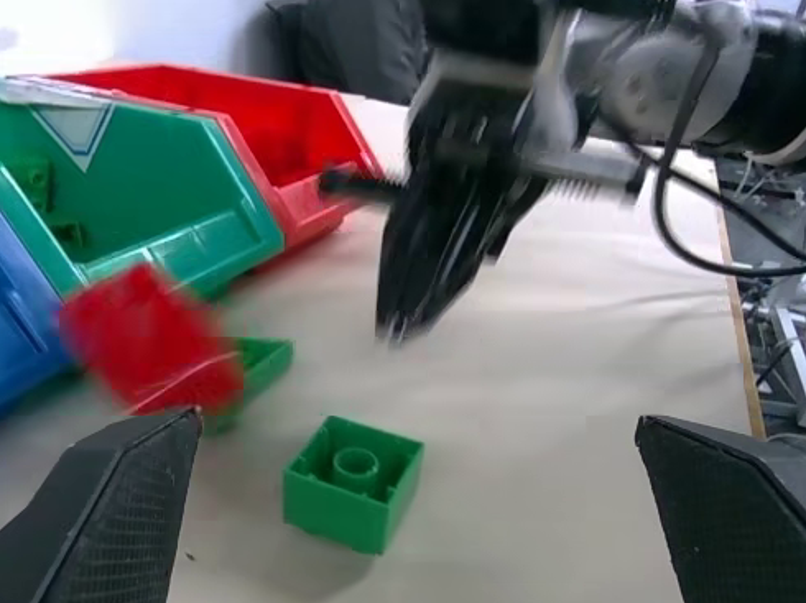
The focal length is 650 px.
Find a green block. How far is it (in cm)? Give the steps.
Location: (351, 483)
Edges: (295, 460), (408, 504)
Size in pixels = √((408 - 295)² + (504 - 460)²) = 121 px
Physical size ≈ 3.5 cm
Depth = focal length · physical size / size in pixels = 650 · 3.5 / 121 = 18.8 cm
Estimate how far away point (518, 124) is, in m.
0.199
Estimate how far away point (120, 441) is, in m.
0.080
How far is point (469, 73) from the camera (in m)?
0.198
